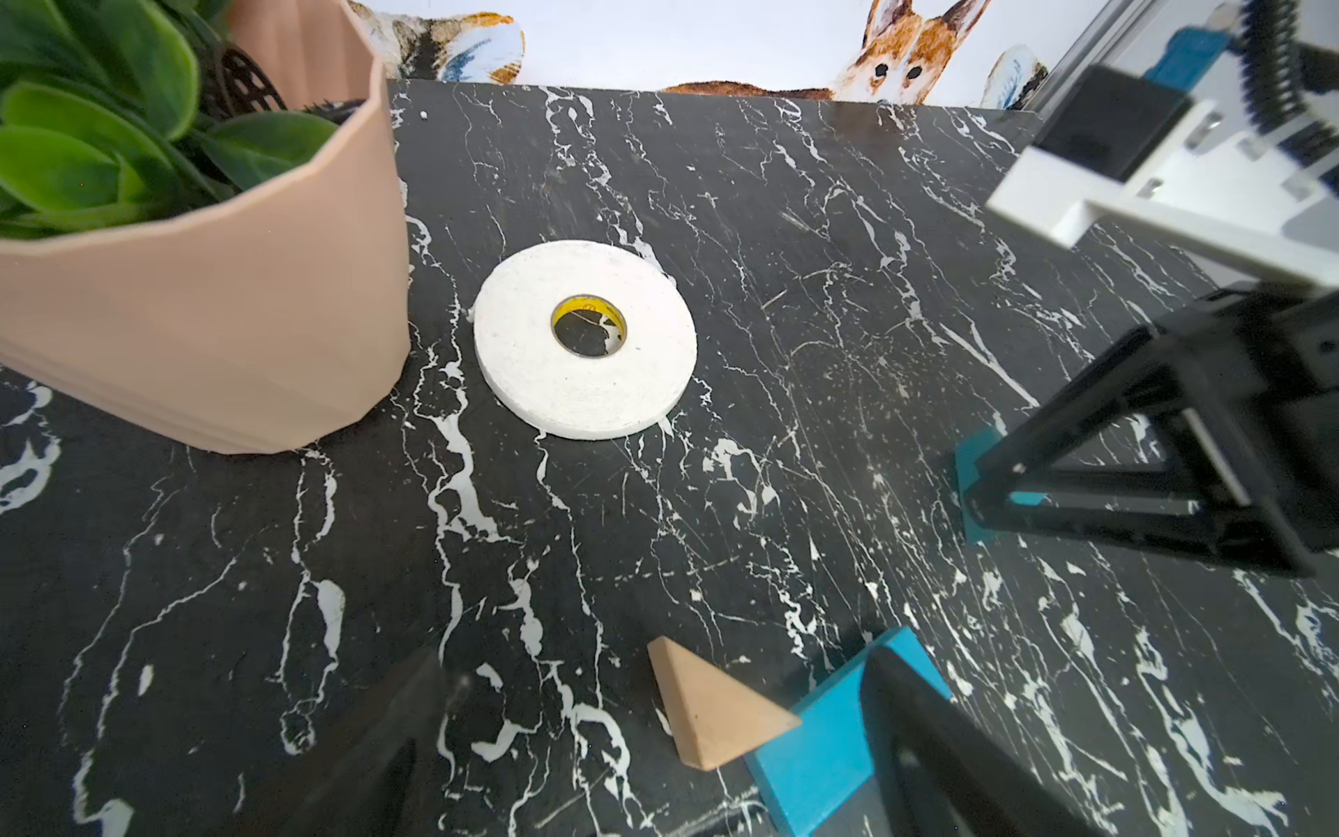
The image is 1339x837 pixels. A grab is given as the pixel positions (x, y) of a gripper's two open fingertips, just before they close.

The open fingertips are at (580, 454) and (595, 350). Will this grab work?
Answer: Yes

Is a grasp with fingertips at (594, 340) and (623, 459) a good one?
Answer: Yes

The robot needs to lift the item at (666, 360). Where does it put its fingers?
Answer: [[596, 338], [709, 358]]

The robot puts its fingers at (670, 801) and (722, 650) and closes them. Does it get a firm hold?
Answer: Yes

